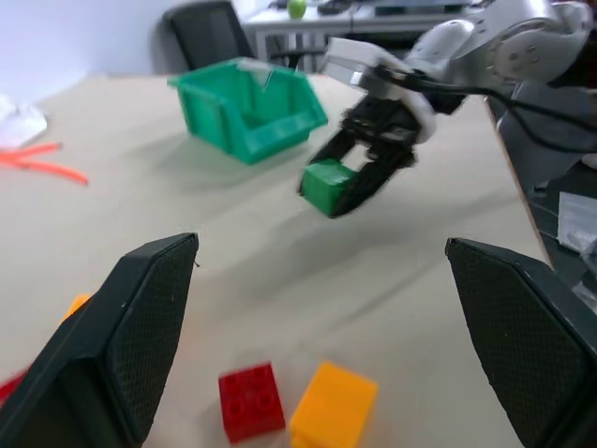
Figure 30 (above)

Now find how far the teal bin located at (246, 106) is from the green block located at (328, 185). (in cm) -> Just about 30.0 cm.
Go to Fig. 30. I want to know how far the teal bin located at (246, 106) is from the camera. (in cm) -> 54.8 cm or so.
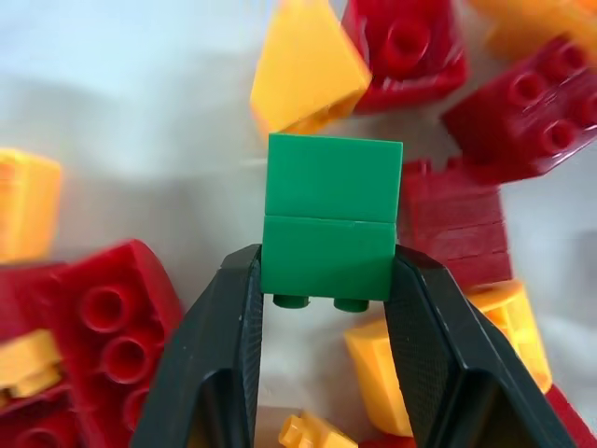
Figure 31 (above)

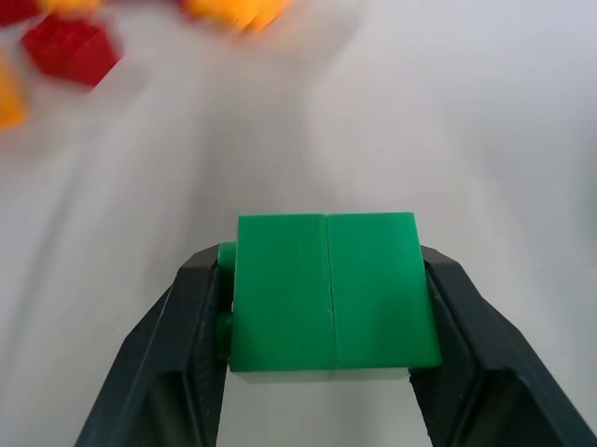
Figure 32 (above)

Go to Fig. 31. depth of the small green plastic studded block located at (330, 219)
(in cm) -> The small green plastic studded block located at (330, 219) sits about 9.0 cm away.
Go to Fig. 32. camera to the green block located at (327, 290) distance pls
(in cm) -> Maybe 7.3 cm.
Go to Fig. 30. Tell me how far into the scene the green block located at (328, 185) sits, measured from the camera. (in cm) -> Roughly 30.4 cm from the viewpoint.
